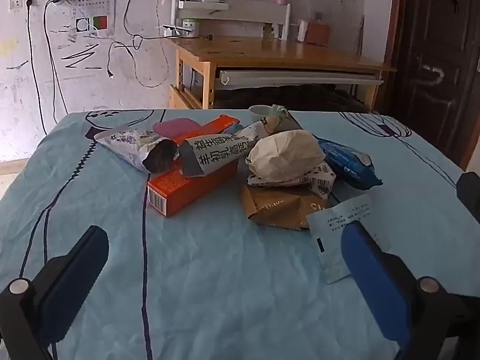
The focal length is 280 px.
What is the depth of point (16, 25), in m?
1.093
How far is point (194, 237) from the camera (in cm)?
19.9
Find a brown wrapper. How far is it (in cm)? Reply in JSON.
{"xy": [283, 210], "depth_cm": 20.5}
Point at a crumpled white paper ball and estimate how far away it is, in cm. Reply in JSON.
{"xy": [285, 155], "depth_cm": 20.0}
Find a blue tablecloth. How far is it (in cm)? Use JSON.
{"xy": [203, 276], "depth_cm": 16.8}
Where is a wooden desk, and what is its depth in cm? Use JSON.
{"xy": [280, 57], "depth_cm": 107.7}
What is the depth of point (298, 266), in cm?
17.6
